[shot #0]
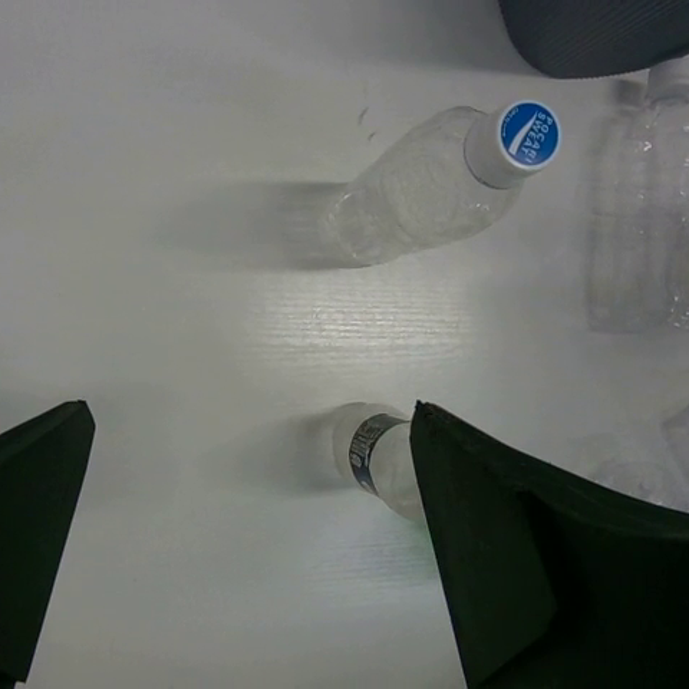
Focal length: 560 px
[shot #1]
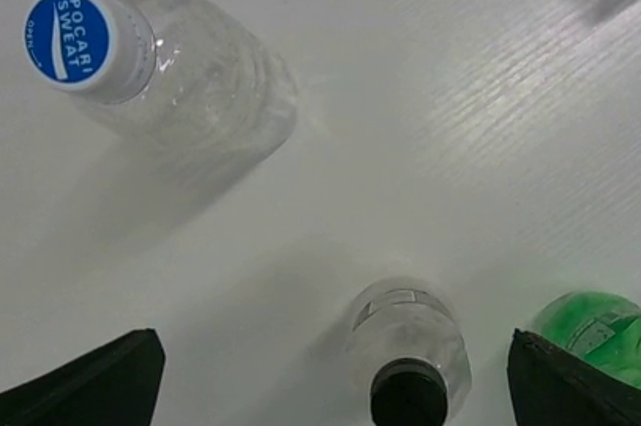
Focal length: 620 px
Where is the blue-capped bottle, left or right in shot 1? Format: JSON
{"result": "left"}

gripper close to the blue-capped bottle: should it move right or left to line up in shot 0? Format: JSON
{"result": "right"}

